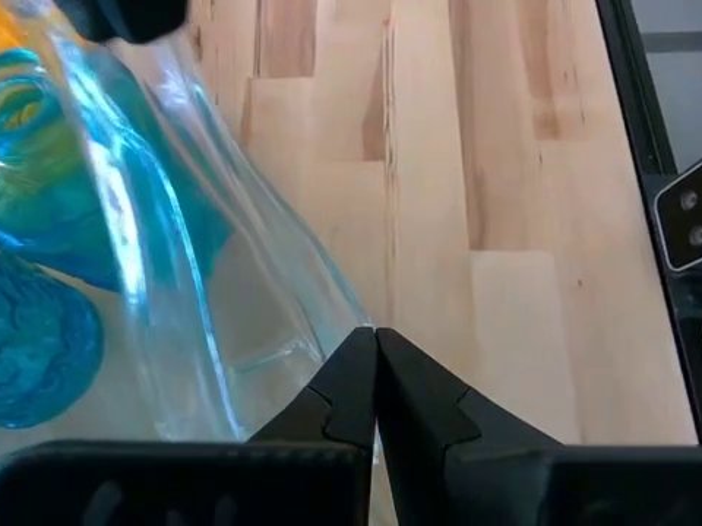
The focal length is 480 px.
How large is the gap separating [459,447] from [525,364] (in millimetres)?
192

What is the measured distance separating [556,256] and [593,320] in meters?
0.037

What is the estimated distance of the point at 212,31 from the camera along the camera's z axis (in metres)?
0.318

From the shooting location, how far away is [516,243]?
25.7 cm

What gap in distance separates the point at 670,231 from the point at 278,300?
195mm

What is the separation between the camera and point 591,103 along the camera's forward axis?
0.289 meters

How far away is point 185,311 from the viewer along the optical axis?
0.205m

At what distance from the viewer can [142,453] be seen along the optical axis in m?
0.033

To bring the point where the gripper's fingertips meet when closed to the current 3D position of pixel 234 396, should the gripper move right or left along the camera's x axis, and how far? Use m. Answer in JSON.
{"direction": "left", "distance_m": 0.057}

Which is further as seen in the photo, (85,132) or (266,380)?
(266,380)

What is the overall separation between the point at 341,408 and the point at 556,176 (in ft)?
0.806

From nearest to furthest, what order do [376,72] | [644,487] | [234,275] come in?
1. [644,487]
2. [234,275]
3. [376,72]

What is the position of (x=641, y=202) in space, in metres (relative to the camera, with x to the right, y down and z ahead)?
(0.159, -0.033, 0.264)

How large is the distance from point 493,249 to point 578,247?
0.045 metres

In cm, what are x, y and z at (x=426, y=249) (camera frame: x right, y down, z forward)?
(4.0, -0.7, 25.7)

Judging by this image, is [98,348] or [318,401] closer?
[318,401]

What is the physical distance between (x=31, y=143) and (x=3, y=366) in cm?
7.4

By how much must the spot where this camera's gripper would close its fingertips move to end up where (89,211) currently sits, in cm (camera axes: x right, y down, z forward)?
(-8.7, -3.6, 3.3)

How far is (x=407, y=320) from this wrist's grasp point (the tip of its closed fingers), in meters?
0.136

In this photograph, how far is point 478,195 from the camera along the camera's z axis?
0.880ft

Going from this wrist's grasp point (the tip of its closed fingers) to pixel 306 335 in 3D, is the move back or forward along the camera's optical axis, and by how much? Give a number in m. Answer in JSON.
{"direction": "forward", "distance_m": 0.111}

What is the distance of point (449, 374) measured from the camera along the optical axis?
0.264ft

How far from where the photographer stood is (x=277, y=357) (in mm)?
213

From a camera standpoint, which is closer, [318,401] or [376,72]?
[318,401]

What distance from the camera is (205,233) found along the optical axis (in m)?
0.216

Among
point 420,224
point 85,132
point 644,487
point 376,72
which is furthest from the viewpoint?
point 376,72

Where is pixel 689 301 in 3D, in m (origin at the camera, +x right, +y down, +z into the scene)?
(0.167, 0.019, 0.238)
